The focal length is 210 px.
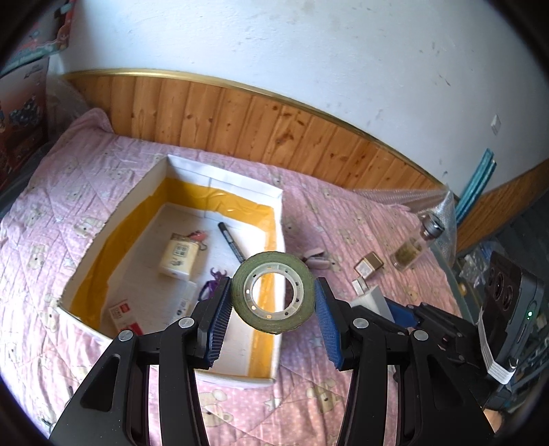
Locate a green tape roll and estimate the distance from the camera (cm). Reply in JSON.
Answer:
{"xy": [273, 292], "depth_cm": 25.3}

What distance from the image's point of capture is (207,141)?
595 mm

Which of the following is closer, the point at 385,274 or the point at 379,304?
the point at 379,304

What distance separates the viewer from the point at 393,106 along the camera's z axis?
1.740 ft

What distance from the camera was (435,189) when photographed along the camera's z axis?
2.498 ft

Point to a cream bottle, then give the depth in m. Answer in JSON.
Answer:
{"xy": [178, 255], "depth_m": 0.311}

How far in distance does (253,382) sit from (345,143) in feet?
2.243

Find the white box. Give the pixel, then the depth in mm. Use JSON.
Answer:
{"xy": [98, 247], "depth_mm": 187}

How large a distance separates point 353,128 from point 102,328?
77.9 centimetres

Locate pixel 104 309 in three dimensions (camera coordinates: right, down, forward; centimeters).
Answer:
(-23.2, 11.3, 20.9)

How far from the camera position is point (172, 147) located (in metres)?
0.567

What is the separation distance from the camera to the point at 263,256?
0.124m

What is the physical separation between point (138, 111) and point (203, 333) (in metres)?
0.688

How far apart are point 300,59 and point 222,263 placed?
55.3cm

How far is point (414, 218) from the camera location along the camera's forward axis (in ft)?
2.676

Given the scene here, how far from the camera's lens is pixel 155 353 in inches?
2.38

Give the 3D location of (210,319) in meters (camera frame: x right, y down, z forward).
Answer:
(-0.025, 0.038, 0.078)

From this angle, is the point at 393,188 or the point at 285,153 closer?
the point at 285,153

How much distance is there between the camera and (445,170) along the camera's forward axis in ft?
2.321

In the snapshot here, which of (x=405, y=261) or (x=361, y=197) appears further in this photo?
(x=361, y=197)

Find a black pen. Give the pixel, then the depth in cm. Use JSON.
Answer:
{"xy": [231, 243], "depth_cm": 38.6}
